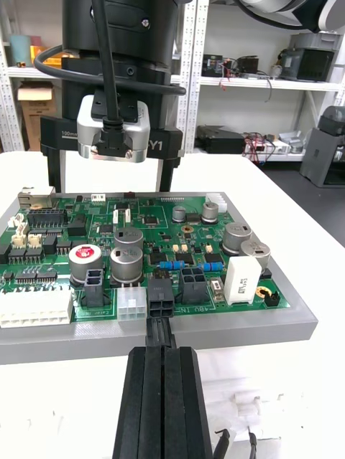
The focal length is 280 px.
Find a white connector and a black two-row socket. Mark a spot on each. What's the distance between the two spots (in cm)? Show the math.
White connector: pixel (131, 310), depth ≈ 13.6 cm
Black two-row socket: pixel (159, 295), depth ≈ 13.7 cm
Difference in the image plane ≈ 1.6 cm
Depth difference = 13.7 - 13.6 = 0.1 cm
Total distance = sqrt(difference in the image plane^2 + depth difference^2) = sqrt(1.6^2 + 0.1^2) = 1.6 cm
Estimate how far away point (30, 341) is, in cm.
12.4
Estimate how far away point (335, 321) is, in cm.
33.3
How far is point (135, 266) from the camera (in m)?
0.158
